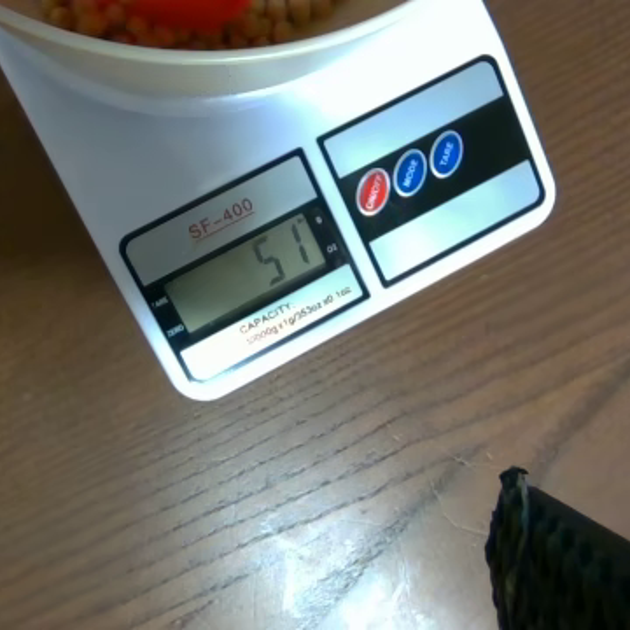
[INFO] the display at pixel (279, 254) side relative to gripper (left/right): right
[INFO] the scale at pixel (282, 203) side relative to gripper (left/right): right
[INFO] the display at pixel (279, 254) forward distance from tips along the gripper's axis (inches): 4.3
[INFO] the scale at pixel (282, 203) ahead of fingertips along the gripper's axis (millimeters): 115
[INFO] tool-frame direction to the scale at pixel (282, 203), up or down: up
